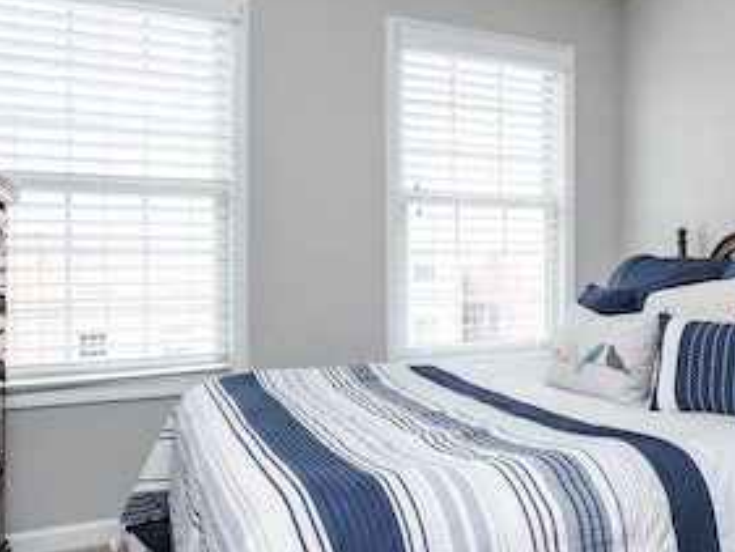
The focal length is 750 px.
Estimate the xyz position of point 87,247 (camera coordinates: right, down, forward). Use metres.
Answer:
(-1.08, -0.12, 3.29)

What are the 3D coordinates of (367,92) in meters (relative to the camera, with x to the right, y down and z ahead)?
(0.03, -0.86, 3.60)

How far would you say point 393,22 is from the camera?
11.9 ft

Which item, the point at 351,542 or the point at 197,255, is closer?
the point at 351,542

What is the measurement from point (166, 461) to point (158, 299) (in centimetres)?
95

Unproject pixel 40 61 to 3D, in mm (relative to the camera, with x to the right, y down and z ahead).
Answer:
(-1220, -833, 3225)

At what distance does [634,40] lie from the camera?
393cm

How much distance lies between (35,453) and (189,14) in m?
1.88

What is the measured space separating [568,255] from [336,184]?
1325 mm

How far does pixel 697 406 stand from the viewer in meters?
1.90

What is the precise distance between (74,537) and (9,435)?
1.56 ft

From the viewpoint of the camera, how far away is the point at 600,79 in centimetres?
401

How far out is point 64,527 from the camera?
3256 mm

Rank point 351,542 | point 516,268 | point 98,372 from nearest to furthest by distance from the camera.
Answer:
point 351,542, point 98,372, point 516,268

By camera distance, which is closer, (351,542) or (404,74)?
(351,542)

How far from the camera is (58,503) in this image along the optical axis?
3260mm

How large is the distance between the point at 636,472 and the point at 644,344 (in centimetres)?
79

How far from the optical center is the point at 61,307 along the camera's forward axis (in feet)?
10.7

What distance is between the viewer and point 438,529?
1.27 m

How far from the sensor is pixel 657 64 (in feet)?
12.3

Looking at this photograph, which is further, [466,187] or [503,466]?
[466,187]

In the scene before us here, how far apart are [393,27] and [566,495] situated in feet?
9.09

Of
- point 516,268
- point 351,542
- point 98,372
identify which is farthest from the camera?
point 516,268
